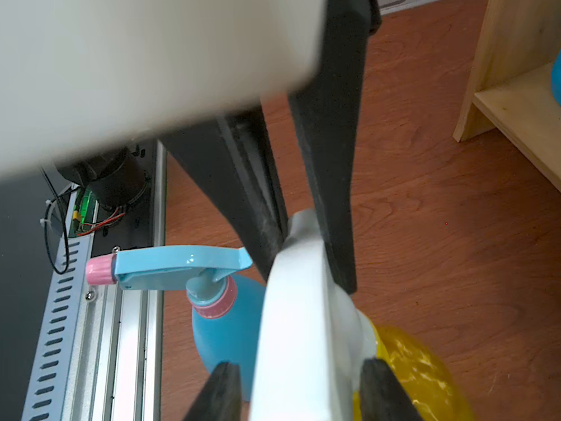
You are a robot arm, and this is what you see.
distance camera to the point at (494,282) ... 37.0 cm
distance camera to the point at (305,145) ... 9.5 cm
distance camera to the point at (340,414) ... 7.0 cm
distance camera to the point at (195,356) ... 39.7 cm
distance camera to the point at (498,108) ... 38.1 cm
distance camera to the point at (316,362) ... 7.5 cm
